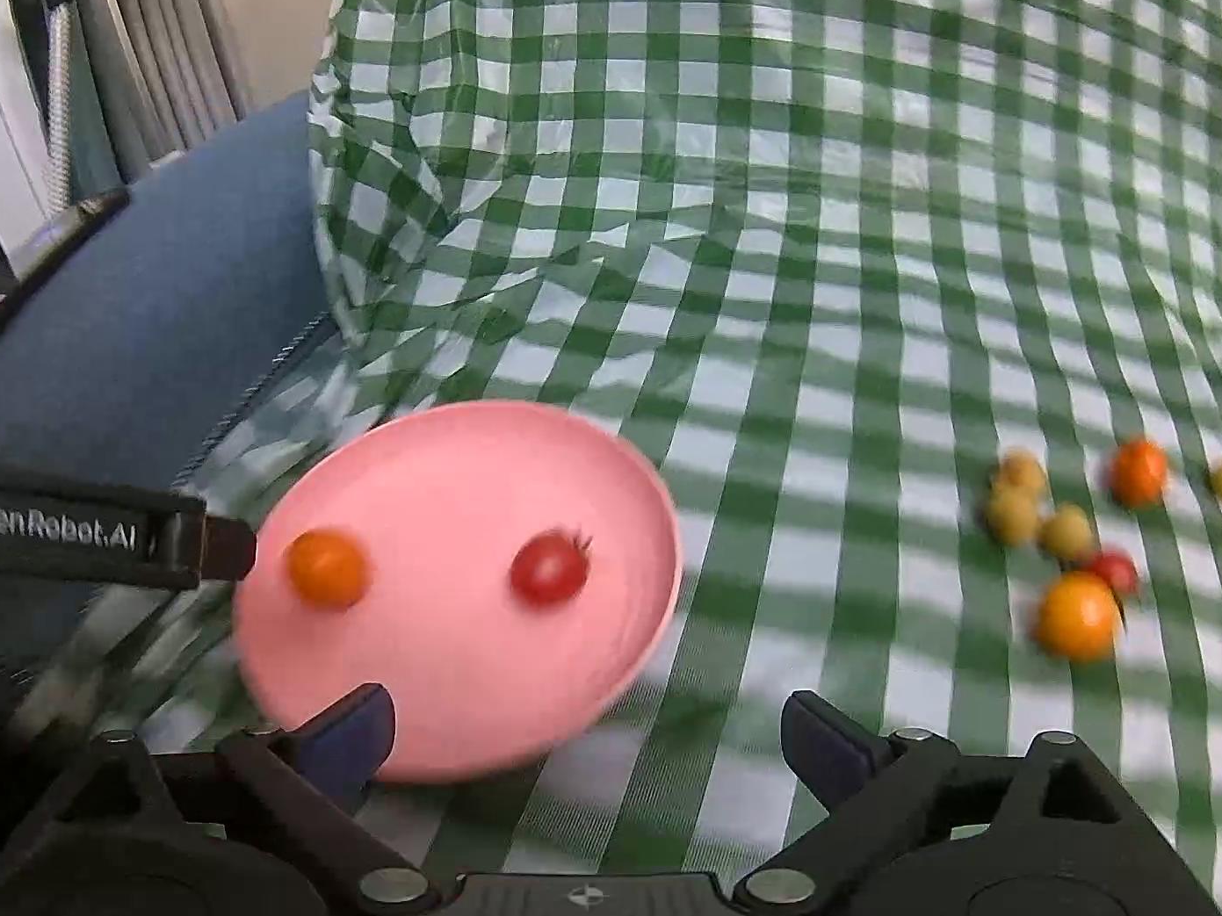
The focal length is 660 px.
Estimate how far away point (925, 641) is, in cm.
25.0
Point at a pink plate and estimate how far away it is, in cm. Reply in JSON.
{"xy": [442, 494], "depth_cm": 32.1}
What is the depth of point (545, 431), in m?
0.329
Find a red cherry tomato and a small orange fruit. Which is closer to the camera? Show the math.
Red cherry tomato: pixel (549, 568), depth ≈ 26.8 cm
Small orange fruit: pixel (1076, 624), depth ≈ 22.4 cm
Compare the depths: 22.4 < 26.8
Answer: small orange fruit
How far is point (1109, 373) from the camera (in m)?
0.346
